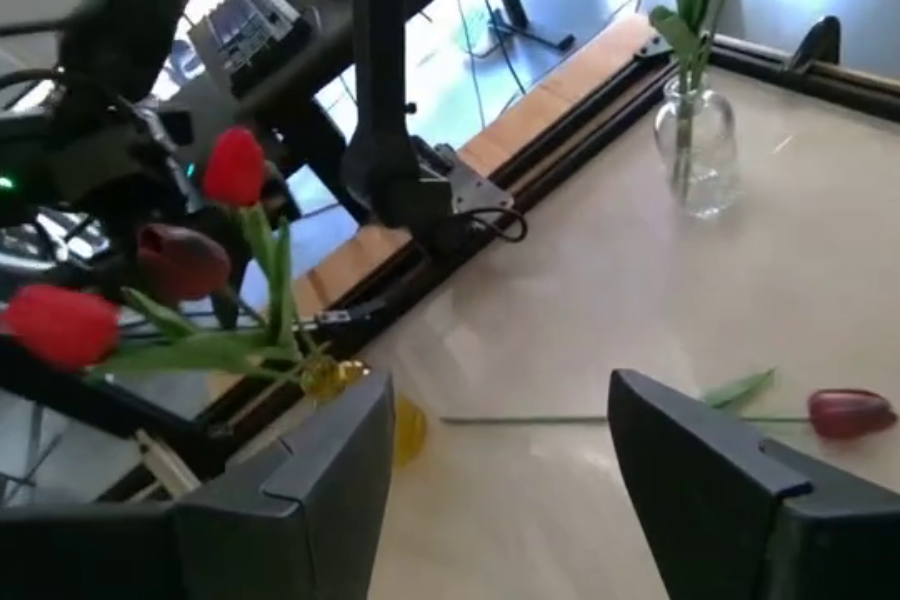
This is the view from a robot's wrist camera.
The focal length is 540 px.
Input: Would shoving the leaf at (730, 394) leftward bring it closer to the middle of the picture?
Output: yes
Input: Which side of the leaf do I nudge, right or left, so it ends up closer to the middle of the image?
Output: right
